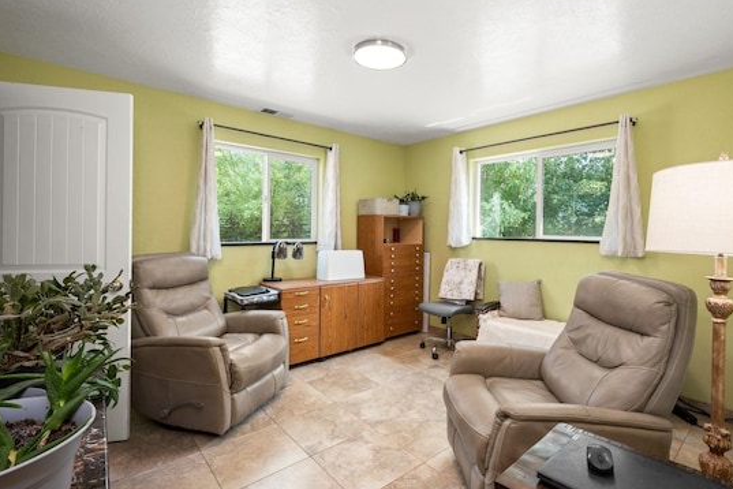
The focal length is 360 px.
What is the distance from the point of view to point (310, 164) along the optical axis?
4197 mm

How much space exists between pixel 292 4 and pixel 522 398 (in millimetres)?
2378

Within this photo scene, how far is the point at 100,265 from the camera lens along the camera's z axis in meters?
2.24

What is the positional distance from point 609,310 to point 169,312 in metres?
2.88

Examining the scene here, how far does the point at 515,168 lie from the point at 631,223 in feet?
4.34

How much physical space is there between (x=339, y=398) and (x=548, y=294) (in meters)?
2.14

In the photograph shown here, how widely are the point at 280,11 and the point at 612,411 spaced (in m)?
2.49

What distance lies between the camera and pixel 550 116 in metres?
3.29

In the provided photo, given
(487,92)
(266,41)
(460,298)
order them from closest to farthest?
(266,41), (487,92), (460,298)

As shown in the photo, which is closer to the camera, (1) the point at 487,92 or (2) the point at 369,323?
(1) the point at 487,92

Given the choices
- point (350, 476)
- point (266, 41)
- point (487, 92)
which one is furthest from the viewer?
point (487, 92)

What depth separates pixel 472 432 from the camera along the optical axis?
1500 mm

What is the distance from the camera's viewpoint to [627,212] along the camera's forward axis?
2689 mm

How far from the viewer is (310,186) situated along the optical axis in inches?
166

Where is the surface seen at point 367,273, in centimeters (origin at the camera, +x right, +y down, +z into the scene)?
(3, 34, 432)

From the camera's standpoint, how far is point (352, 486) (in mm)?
1844

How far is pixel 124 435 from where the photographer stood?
2.30 m

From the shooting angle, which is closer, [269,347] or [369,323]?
[269,347]

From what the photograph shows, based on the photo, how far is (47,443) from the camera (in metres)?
0.63

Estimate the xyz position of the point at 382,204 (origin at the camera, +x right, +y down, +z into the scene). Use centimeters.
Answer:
(21, -49, 423)

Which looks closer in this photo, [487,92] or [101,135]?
[101,135]

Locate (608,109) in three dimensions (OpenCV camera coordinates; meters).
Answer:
(2.09, -1.16, 2.91)

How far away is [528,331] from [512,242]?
3.54 feet
